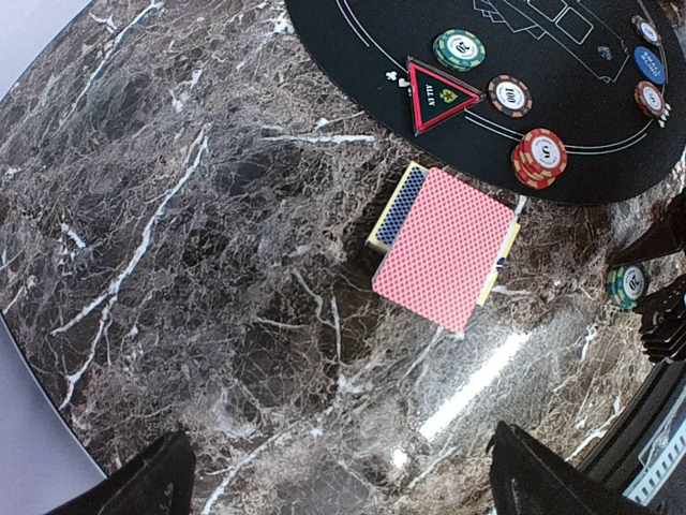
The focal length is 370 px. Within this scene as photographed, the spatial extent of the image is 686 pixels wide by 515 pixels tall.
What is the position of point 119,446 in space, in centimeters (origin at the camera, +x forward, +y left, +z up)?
(25.2, 18.5, -16.3)

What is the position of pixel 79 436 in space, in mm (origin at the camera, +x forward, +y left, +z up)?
(254, 233, -162)

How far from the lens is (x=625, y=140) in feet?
0.835

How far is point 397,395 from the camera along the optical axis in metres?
0.248

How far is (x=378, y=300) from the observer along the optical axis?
0.255 meters

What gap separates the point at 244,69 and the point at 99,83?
0.158 meters

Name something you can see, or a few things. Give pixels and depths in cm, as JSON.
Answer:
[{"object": "red-backed card deck", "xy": [445, 245], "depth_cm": 22.1}, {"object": "green chip", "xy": [460, 48], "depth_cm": 25.8}, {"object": "red triangular marker", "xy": [440, 97], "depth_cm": 26.0}]

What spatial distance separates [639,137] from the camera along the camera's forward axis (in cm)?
25.4

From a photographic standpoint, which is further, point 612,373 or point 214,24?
point 214,24

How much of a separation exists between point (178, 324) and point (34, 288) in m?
0.168

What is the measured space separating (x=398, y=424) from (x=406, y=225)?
14.2cm

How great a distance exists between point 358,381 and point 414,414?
0.049 metres

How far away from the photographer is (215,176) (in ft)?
0.883

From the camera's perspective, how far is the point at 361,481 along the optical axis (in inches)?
9.55

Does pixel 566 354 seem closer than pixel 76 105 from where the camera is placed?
Yes

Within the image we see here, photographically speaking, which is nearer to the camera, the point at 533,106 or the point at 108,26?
the point at 533,106

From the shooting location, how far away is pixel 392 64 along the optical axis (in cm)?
26.9

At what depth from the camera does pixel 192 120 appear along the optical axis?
275 millimetres
